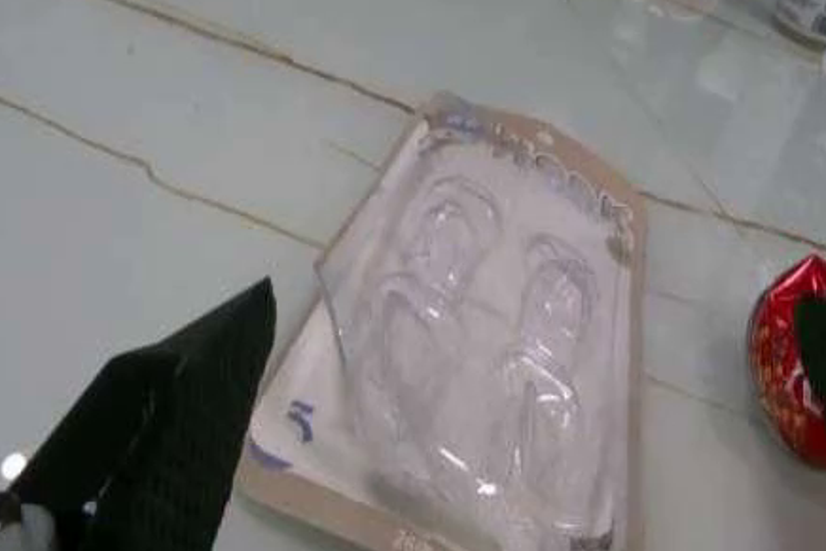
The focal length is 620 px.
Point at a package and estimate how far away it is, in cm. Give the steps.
Position in the image: (487, 377)
Endpoints: (317, 268), (637, 442)
Span in pixels = √((637 − 317)² + (442 − 268)²) = 364 px
Actual span ≈ 11.5 cm
Distance from the camera = focal length × actual span ÷ span in pixels = 620 × 11.5 ÷ 364 = 19.6 cm
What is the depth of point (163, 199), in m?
0.216
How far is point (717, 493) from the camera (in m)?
0.197
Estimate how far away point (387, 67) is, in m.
0.317
